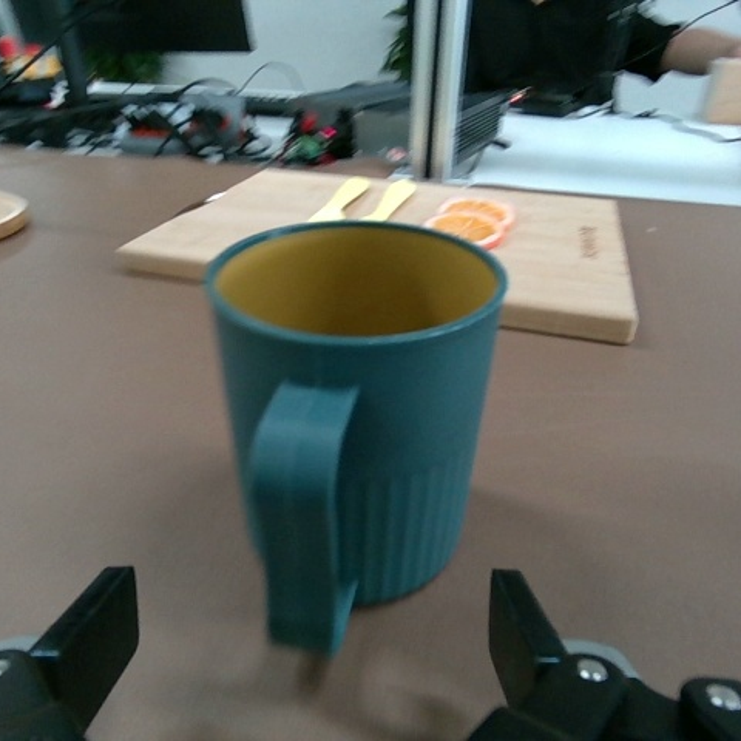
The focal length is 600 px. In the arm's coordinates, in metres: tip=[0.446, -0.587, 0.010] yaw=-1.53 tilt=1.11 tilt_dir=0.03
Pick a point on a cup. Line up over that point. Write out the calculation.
Cup: pixel (357, 324)
Spot straight below the gripper: (313, 603)
Gap right in the picture ≈ 0.012 m
Gap up in the picture ≈ 0.080 m
Picture right, in the arm's axes = (cos(yaw), sin(yaw)) = (cos(-1.53), sin(-1.53)) = (0.041, -0.999)
Picture up, in the arm's axes = (-sin(yaw), cos(yaw)) = (0.999, 0.041)
Move = gap right × picture right + gap up × picture up = 0.012 × (0.041, -0.999) + 0.080 × (0.999, 0.041) = (0.080, -0.009) m
New position = tip + move = (0.446, -0.587) + (0.080, -0.009) = (0.526, -0.596) m
Distance to move = √(0.080² + (-0.009)²) = 0.081 m
Lined up before moving (within 0.02 m)? 0.081 ≥ 0.02, so no
